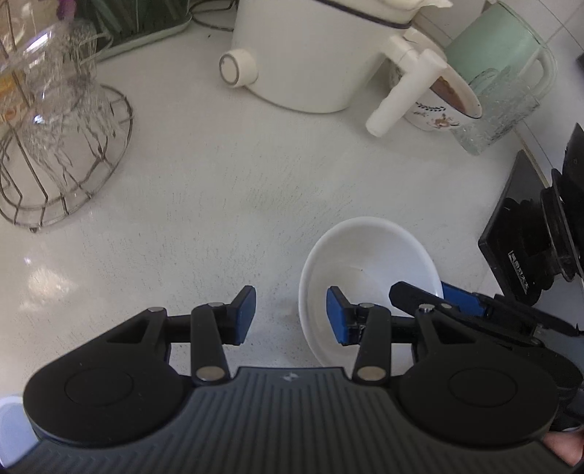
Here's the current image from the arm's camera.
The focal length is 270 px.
How much deeper does the spot at pixel [80, 103] sit in the image than the spot at pixel [487, 345]? -> 5.6 centimetres.
dist the spot at pixel [487, 345] to the spot at pixel [81, 327]? -> 23.4 centimetres.
Give me the range from the camera to the spot at pixel [205, 266]. -> 19.5 centimetres.
